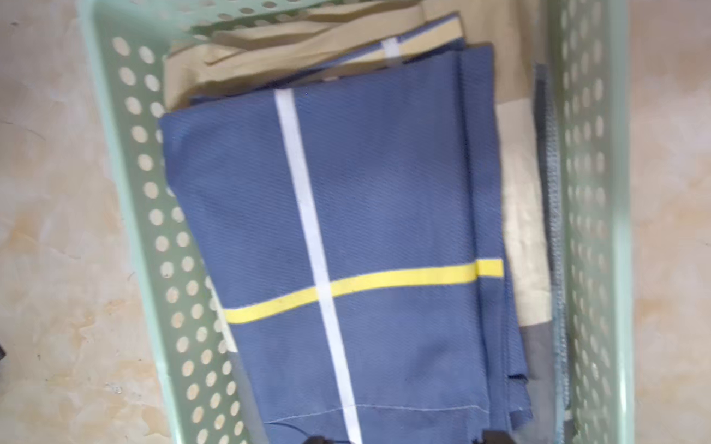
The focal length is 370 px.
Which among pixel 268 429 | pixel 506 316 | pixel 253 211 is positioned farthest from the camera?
pixel 268 429

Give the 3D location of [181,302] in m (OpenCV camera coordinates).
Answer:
(-0.106, 0.048, 0.238)

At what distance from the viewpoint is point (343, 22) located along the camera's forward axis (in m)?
0.212

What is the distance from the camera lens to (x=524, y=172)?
185 millimetres

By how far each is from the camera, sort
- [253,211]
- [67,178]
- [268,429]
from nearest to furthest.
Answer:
[253,211] < [268,429] < [67,178]

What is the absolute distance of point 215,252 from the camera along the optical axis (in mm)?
213

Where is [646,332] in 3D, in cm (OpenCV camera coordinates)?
(19.0, 6.7, 21.4)

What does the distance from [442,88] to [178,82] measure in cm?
14.4

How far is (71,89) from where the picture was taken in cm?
33.3

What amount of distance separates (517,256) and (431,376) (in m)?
0.082

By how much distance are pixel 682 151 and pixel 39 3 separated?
0.474 metres

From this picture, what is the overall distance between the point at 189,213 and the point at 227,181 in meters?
0.027

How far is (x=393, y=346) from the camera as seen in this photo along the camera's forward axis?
215mm

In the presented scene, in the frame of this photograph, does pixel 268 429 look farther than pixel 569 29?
Yes

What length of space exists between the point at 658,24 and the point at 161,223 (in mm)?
311

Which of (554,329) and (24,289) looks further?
(24,289)

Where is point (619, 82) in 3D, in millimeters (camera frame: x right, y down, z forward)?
(107, -53, 143)

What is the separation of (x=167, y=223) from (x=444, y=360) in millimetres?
182

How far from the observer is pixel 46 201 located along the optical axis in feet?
1.151

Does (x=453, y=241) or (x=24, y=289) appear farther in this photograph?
(x=24, y=289)

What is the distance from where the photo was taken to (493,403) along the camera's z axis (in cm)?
19.1

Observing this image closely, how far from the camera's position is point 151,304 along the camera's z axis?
8.68 inches

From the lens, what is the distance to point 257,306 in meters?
0.219
